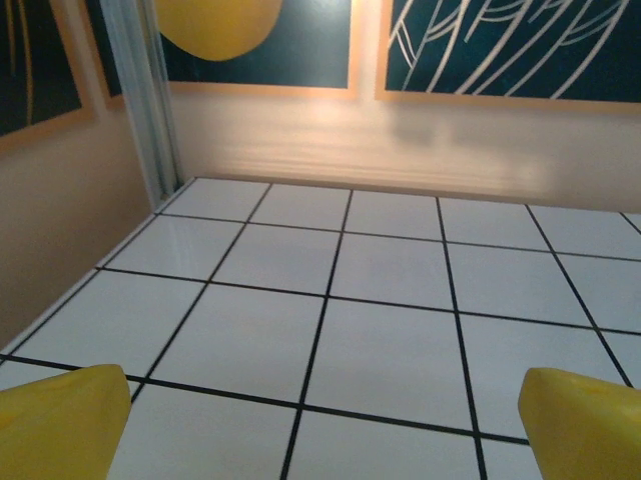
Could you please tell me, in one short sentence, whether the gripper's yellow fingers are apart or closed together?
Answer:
The yellow fingers are wide apart, so the gripper is open.
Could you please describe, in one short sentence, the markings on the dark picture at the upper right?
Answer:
It has pale, curving lines sweeping across a dark blue-green background.
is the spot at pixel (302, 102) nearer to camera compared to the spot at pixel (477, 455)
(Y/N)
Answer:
N
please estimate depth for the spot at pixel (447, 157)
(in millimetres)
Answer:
464
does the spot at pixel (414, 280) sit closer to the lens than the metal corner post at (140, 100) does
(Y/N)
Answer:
Y
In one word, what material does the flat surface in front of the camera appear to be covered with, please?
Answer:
Tiles
